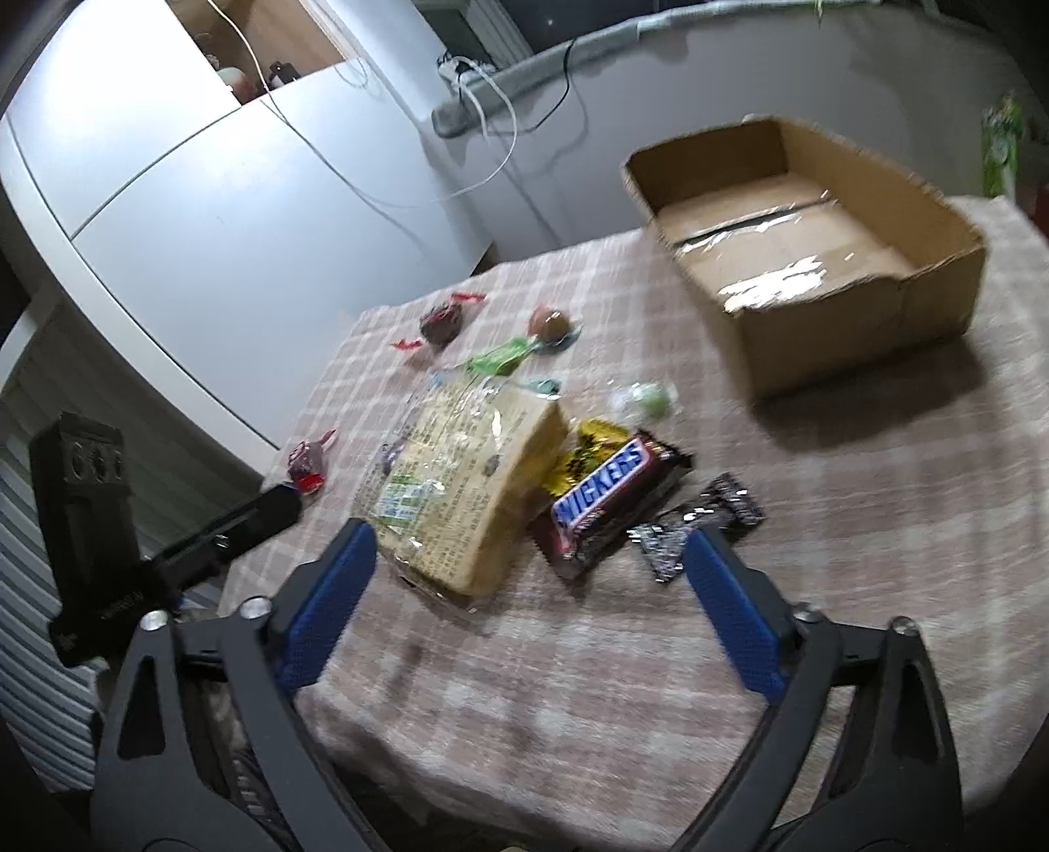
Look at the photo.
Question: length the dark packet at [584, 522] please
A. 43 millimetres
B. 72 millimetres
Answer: B

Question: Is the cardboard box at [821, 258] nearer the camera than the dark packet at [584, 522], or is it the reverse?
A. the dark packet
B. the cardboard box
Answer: A

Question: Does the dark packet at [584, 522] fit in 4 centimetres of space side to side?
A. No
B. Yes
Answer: B

